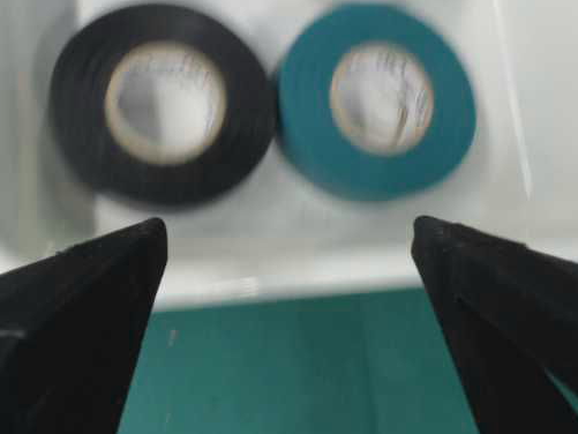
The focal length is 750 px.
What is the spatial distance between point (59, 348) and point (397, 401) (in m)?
0.183

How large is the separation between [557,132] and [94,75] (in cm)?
17.2

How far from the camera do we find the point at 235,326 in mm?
249

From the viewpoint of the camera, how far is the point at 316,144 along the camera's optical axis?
0.807 feet

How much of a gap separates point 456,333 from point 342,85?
14.5cm

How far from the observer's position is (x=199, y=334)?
245 millimetres

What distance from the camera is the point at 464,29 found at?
0.293 m

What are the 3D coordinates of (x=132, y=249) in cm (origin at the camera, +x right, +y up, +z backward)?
(-2.7, -0.6, -12.9)

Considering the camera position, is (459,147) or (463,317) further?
(459,147)

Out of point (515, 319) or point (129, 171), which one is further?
point (129, 171)

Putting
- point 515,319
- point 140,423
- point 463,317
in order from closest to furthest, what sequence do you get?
1. point 515,319
2. point 463,317
3. point 140,423

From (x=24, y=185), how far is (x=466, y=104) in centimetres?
15.1

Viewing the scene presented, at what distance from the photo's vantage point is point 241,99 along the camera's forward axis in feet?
0.784

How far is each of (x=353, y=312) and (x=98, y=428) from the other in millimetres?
154

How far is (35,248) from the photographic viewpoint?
8.52 inches

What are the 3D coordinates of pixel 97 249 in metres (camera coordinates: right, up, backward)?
(-0.032, -0.006, -0.125)

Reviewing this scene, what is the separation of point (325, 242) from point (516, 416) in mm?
146

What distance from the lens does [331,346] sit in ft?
0.844

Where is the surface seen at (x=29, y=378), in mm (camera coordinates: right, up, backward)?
(-31, -19, -87)

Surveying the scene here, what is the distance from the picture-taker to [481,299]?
0.119m

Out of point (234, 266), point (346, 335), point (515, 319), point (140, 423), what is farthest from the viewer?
point (346, 335)

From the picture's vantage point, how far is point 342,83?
0.858 feet
